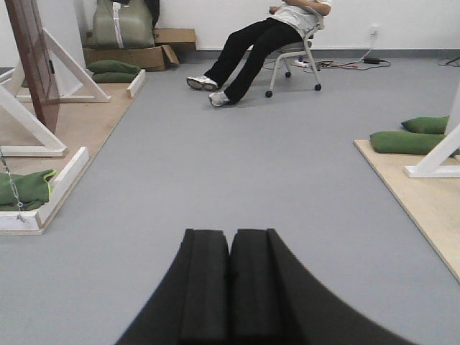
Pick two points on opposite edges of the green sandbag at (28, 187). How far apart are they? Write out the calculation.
Real size ≈ 15.6 cm
Endpoints: (28, 174), (28, 210)
Size in pixels = 210 − 174 = 36 px
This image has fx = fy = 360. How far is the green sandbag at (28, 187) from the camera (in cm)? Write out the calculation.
Distance from the camera = focal length × real size / size in pixels = 360 × 15.6 / 36 = 156.0 cm
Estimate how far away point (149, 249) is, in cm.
140.3
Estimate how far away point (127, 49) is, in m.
3.659
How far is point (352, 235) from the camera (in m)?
1.478
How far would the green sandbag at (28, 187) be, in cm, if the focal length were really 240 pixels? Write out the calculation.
Distance from the camera = focal length × real size / size in pixels = 240 × 15.6 / 36 = 104.0 cm
